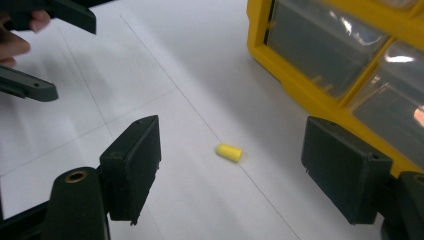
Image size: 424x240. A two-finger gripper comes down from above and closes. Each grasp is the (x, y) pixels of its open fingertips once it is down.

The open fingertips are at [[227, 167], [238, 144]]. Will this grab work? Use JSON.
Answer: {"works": true}

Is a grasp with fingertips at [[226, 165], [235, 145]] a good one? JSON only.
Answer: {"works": true}

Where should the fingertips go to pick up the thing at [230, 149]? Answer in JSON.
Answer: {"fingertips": [[221, 168], [235, 140]]}

